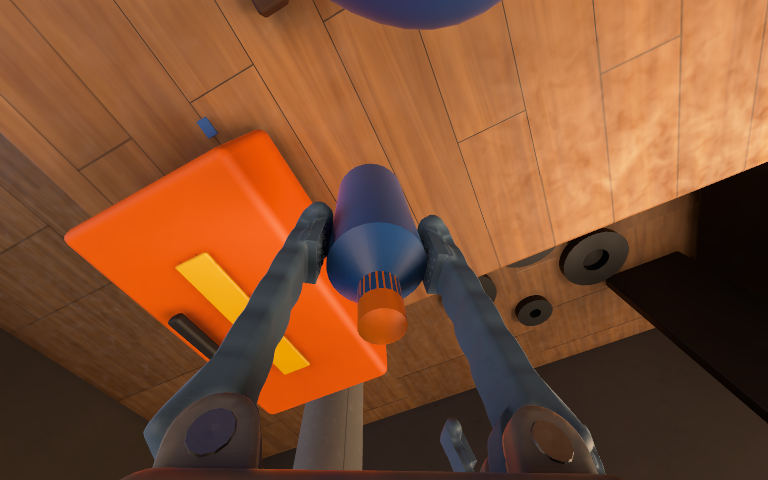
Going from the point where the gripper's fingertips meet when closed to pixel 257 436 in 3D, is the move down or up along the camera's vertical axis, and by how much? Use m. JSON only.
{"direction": "down", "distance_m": 0.044}

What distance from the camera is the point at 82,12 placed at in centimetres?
33.0

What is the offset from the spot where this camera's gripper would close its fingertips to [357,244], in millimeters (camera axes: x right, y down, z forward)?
(-6, 5, -41)

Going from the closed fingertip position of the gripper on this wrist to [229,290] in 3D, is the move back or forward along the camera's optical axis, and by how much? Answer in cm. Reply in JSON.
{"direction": "forward", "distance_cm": 17.0}

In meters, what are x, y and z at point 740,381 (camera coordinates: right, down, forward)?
(1.166, 0.463, 0.954)

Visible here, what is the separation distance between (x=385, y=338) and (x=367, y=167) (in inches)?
5.61

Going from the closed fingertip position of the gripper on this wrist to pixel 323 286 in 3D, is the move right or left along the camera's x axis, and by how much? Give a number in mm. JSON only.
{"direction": "left", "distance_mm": 69}

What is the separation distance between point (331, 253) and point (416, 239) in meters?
0.04

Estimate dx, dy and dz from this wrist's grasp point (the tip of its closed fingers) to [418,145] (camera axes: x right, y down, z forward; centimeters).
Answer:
(5.5, -13.2, 24.2)

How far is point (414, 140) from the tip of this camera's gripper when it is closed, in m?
0.28

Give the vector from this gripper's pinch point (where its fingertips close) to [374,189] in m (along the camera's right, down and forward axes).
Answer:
(0.000, -0.027, 0.001)

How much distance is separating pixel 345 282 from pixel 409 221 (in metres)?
0.05

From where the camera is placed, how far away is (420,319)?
5.099 feet

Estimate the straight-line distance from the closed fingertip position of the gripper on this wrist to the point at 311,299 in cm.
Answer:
22.2

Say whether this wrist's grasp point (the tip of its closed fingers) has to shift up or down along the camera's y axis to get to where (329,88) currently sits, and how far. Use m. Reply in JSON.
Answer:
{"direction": "up", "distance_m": 0.193}

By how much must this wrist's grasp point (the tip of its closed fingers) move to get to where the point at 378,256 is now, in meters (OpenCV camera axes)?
(0.003, 0.011, -0.044)

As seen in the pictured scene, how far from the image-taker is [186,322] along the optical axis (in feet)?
1.17

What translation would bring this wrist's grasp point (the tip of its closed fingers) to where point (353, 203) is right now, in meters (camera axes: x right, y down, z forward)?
(-0.011, -0.017, -0.012)

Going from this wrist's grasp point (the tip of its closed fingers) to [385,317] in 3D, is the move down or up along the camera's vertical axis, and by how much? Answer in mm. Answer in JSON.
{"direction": "down", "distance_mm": 32}

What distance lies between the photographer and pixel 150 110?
38.0cm
